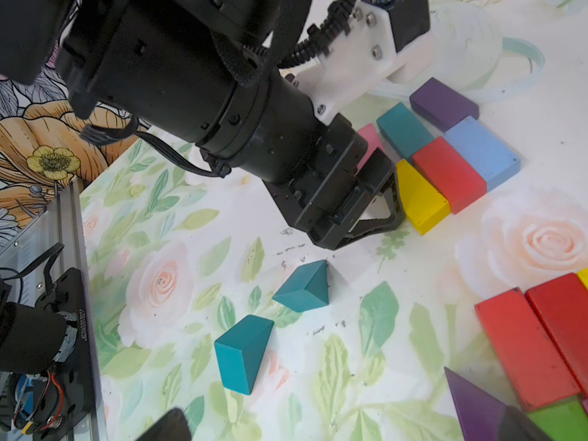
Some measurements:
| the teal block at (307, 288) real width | 45 millimeters |
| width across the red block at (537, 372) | 30 millimeters |
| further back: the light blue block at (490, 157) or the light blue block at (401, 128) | the light blue block at (401, 128) |
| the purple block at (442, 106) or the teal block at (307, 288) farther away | the purple block |
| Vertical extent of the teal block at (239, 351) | 29 millimeters |
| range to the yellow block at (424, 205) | 254 millimeters |
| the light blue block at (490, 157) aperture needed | 29 millimeters |
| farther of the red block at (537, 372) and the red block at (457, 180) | the red block at (457, 180) |
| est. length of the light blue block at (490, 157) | 60 millimeters |
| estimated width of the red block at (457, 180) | 30 millimeters |
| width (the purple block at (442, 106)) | 34 millimeters |
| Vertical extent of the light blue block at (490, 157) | 15 millimeters |
